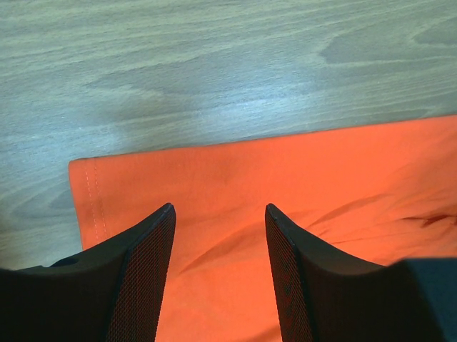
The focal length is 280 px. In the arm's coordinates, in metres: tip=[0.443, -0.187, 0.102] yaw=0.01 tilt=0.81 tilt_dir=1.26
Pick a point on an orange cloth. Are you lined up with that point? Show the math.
Orange cloth: at (372, 189)
Where the gripper would land, going straight down: (191, 187)
Error right in the picture ≈ 0.180 m
Error up in the picture ≈ -0.011 m
Picture right, in the arm's axes = (cos(yaw), sin(yaw)) = (cos(0.01), sin(0.01)) = (1.000, 0.010)
Picture up, in the arm's axes = (-sin(yaw), cos(yaw)) = (-0.010, 1.000)
Move = error right × picture right + error up × picture up = 0.180 × (1.000, 0.010) + (-0.011) × (-0.010, 1.000) = (0.180, -0.009) m
Goal = tip + move = (0.443, -0.187) + (0.180, -0.009) = (0.623, -0.196) m
Distance to move = √(0.180² + (-0.009)²) = 0.180 m
Lined up (within 0.02 m)? 0.180 ≥ 0.02, so no
